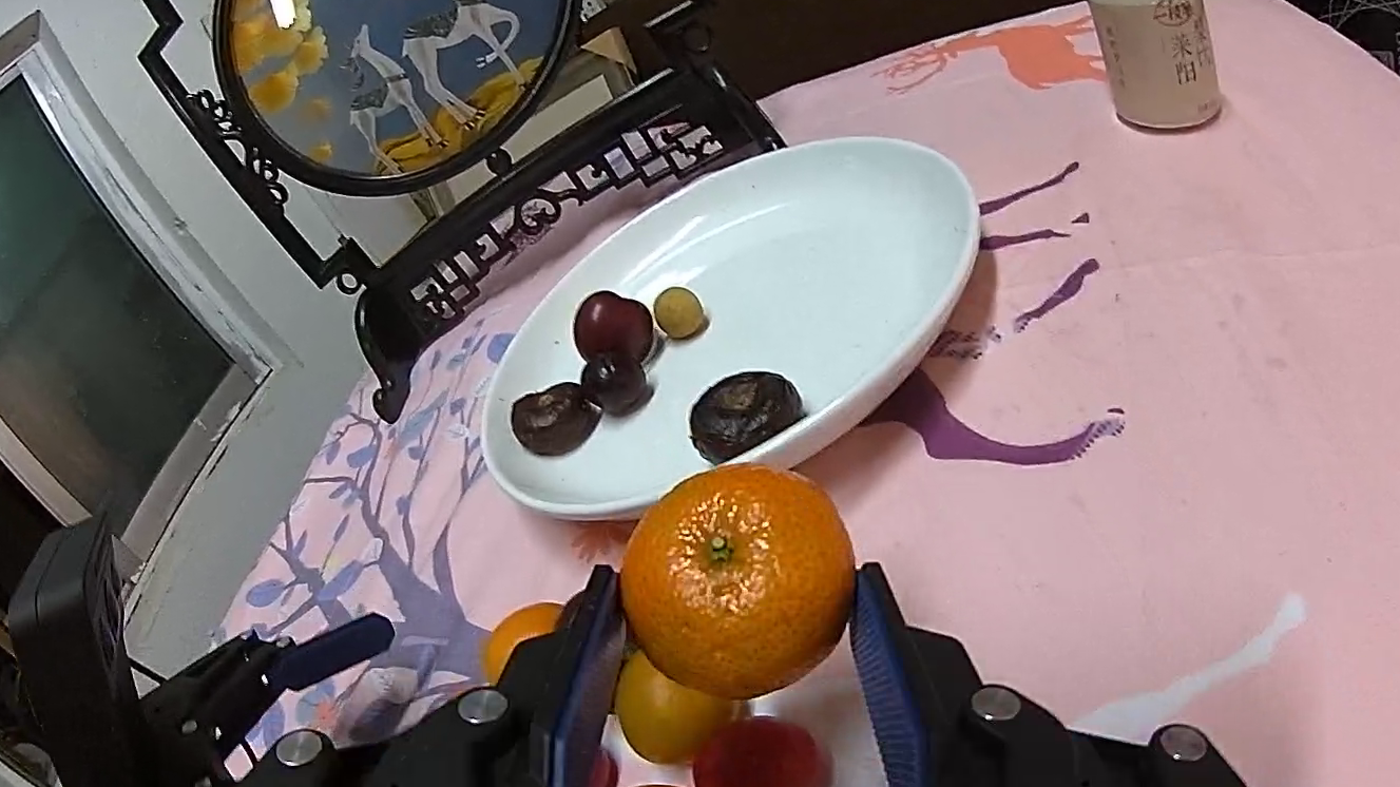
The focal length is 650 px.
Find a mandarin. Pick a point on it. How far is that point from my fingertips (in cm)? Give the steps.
Where the fingertips would meet: at (748, 596), depth ~ 12.9 cm
Mandarin: at (736, 569), depth ~ 10.6 cm
Ahead = object depth - fingertip depth = 10.6 - 12.9 = -2.3 cm
Right of the fingertips ~ -0.2 cm
Down from the fingertips ~ -1.1 cm
Total distance = sqrt(ahead**2 + right**2 + down**2) = sqrt((-2.3)**2 + (-0.2)**2 + (-1.1)**2) = 2.6 cm
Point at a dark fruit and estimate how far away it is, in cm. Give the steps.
Pixel: (742, 411)
Opposite edges: (691, 438), (791, 385)
Apparent span = sqrt((791 - 691)**2 + (438 - 385)**2) = 113 px
True span ~ 4.1 cm
Depth = focal length * true span / apparent span = 650 * 4.1 / 113 = 23.6 cm
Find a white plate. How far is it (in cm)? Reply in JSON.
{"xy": [830, 260], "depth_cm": 31.2}
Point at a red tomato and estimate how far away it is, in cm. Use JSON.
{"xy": [760, 769], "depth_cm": 14.4}
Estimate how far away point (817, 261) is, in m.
0.32
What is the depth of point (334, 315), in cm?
122.8
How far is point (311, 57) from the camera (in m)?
0.36
